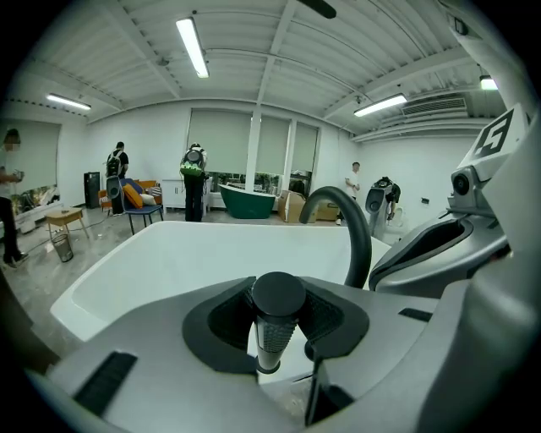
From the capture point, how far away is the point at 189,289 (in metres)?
0.685

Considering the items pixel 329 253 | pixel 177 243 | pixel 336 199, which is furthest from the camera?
pixel 329 253

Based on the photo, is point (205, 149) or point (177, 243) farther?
point (205, 149)

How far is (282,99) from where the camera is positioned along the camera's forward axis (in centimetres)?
237.8

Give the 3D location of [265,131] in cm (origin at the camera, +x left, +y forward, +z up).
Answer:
(15.9, 288.2, 213.6)

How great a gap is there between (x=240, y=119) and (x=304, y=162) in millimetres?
2020

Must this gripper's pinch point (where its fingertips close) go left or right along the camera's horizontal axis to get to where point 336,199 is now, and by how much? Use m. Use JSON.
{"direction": "right", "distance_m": 0.080}

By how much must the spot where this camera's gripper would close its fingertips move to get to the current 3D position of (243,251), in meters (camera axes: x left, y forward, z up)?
(0.186, 0.667, -0.171)

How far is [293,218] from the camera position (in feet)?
9.057

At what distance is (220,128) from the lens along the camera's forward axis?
260.7 centimetres

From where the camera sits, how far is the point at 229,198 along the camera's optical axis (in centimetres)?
239.0

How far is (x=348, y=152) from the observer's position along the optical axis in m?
3.334

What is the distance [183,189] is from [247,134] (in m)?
1.949

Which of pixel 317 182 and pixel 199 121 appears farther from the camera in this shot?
pixel 317 182

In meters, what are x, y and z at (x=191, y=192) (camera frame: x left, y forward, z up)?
(1.332, 1.893, 0.391)

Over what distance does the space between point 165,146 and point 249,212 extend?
8.694ft

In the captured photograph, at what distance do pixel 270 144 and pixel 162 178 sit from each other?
9.311 feet

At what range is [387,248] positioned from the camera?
650mm

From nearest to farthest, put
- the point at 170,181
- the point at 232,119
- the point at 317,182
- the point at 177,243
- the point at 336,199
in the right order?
1. the point at 336,199
2. the point at 177,243
3. the point at 170,181
4. the point at 232,119
5. the point at 317,182

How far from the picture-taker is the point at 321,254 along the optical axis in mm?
902

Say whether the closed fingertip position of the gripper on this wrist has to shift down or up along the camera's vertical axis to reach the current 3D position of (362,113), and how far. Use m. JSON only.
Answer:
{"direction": "up", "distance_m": 2.132}

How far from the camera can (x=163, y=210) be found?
2248 mm

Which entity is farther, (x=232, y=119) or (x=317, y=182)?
(x=317, y=182)

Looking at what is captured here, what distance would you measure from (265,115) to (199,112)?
1656mm

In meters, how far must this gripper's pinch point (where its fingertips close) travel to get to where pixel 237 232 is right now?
0.683

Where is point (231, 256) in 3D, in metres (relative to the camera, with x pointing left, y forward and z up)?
(0.257, 0.762, -0.255)

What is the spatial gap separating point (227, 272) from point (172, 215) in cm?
228.4
